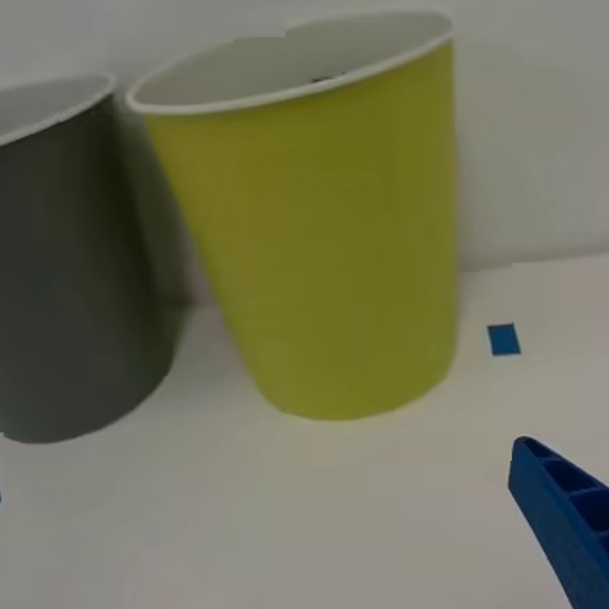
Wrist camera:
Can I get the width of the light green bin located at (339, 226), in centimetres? Best guess: 16.6 centimetres.
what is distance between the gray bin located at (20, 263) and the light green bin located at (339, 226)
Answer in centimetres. Best guess: 20.0 centimetres.
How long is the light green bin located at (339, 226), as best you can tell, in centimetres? Estimated 27.9 centimetres.
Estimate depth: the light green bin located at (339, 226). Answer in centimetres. 38.3 centimetres or so.
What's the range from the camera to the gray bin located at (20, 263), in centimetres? About 43.1 centimetres from the camera.
